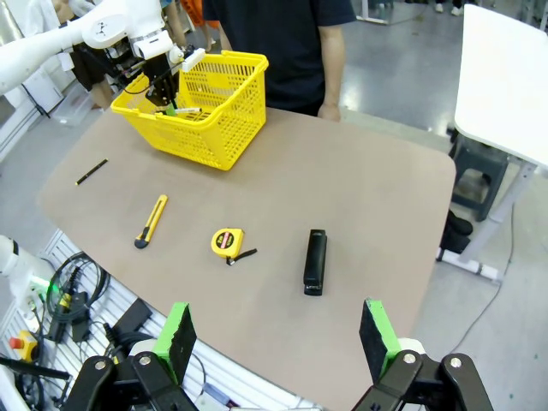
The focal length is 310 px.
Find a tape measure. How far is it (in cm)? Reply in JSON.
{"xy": [227, 240], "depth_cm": 61.5}
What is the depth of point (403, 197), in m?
0.61
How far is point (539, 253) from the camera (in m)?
1.29
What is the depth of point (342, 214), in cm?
61.8
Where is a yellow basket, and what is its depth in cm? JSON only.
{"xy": [225, 85], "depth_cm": 77.2}
